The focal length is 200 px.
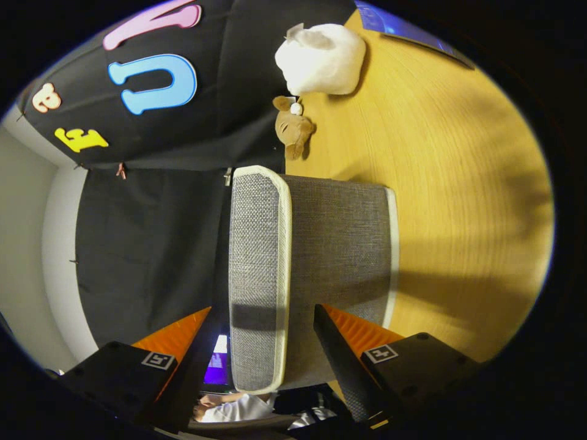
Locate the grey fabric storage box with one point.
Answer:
(310, 269)

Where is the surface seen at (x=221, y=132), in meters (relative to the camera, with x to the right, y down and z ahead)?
(-0.321, -0.475, 0.816)

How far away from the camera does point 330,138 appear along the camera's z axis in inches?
14.72

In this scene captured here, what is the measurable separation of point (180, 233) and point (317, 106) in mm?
952

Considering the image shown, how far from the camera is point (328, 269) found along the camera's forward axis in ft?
0.55

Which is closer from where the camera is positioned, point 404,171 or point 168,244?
point 404,171

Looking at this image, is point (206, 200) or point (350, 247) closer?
point (350, 247)

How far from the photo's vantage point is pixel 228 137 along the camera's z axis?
0.86 metres

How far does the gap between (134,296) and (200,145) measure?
107.9cm

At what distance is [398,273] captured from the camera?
0.20 m

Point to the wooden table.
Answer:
(457,201)

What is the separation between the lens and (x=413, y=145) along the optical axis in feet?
0.58

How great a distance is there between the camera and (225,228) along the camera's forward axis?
3.295 ft

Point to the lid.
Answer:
[258,275]

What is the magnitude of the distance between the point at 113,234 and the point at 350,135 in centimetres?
135.8

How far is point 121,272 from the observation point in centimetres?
83.8

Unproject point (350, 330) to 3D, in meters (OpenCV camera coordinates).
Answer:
(0.037, 0.076, 0.102)

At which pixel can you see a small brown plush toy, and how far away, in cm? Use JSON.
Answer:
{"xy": [293, 126], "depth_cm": 43.5}

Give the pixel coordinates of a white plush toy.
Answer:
(322, 58)

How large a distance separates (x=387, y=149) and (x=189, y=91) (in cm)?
67.3

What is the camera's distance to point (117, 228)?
2.910ft

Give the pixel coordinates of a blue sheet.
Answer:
(402, 28)
